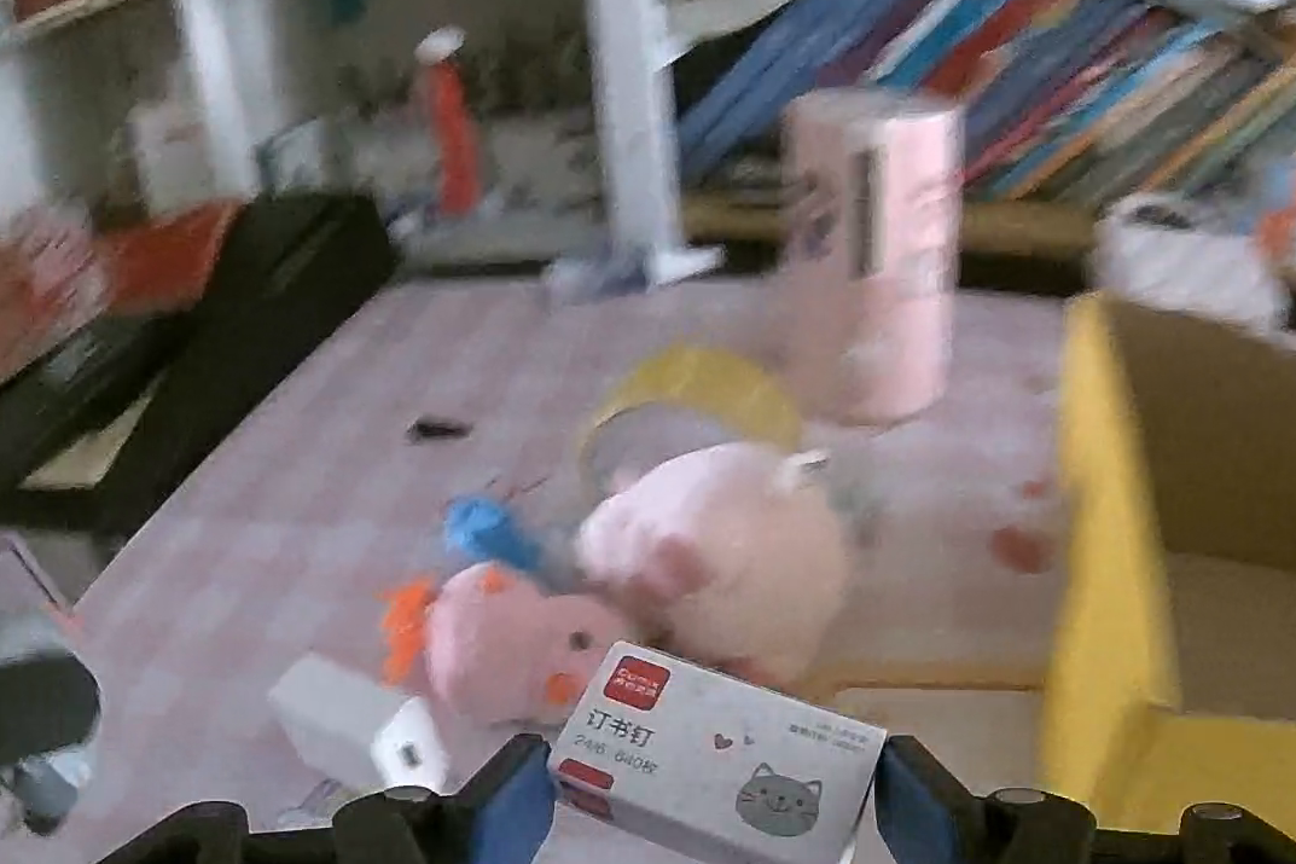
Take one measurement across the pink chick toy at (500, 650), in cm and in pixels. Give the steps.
Physical span ≈ 5.3 cm
Endpoints: (476, 720), (526, 578)
Span in pixels = √((526 − 476)² + (720 − 578)²) = 151 px
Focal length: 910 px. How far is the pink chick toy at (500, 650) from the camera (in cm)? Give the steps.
Distance = focal length × physical span ÷ span in pixels = 910 × 5.3 ÷ 151 = 31.9 cm
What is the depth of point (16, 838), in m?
0.269
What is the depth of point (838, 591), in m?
0.311
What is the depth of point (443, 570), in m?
0.392
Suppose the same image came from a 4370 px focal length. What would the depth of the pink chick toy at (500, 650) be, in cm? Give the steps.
Distance = focal length × physical span ÷ span in pixels = 4370 × 5.3 ÷ 151 = 153.4 cm
